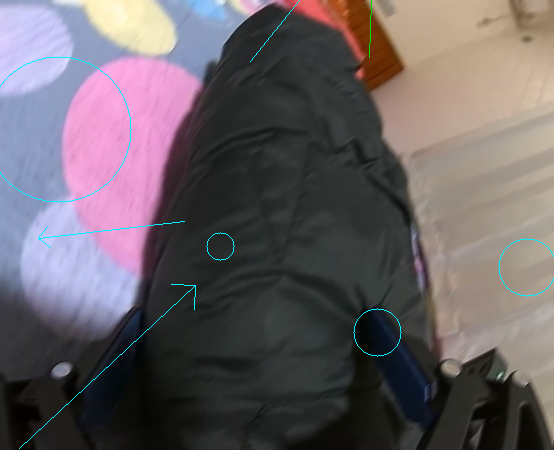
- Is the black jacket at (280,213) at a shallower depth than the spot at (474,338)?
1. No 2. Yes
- 2.
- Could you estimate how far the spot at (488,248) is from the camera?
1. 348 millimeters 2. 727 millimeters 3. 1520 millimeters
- 2.
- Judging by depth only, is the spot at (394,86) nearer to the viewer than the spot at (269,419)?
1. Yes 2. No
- 2.
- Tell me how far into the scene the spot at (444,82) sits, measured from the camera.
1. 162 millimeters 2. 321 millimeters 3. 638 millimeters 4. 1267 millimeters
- 4.
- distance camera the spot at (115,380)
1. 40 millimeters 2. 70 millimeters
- 2.
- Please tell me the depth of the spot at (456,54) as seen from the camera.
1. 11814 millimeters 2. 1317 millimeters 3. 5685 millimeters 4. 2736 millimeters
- 2.
